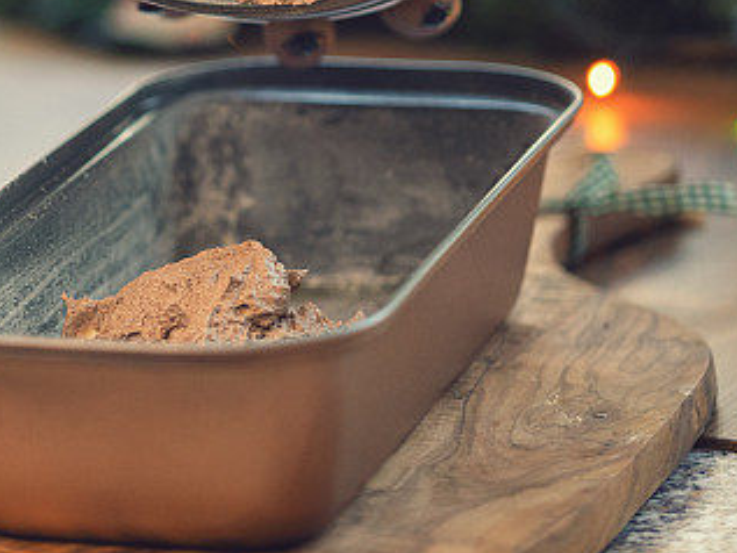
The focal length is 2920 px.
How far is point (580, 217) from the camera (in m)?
1.071
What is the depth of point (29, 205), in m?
0.908
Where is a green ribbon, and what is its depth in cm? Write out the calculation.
Pixel: (631, 203)
Opposite edges: (540, 210), (733, 189)
Apparent span = sqrt((733 - 540)**2 + (210 - 189)**2) = 194 px
Actual span ~ 7.2 cm
Depth = focal length * actual span / apparent span = 2920 * 7.2 / 194 = 108.4 cm
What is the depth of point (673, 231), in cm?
110.9
